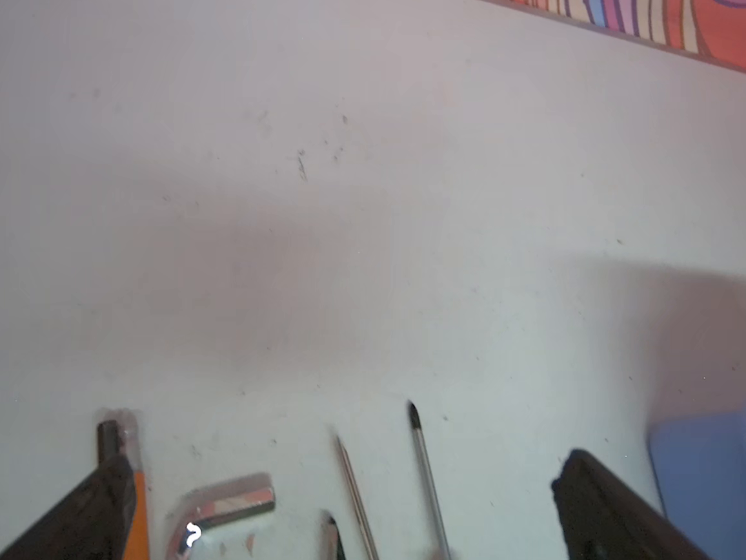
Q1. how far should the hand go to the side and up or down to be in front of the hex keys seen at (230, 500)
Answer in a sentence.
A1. The sideways and vertical offset from the gripper's axis to the hex keys seen at (230, 500) is 53 millimeters to the left and 113 millimeters down.

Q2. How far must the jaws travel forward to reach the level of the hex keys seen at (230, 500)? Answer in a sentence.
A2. Only counting the approach direction, the hex keys seen at (230, 500) are forward of the fingertip plane by 72 millimeters.

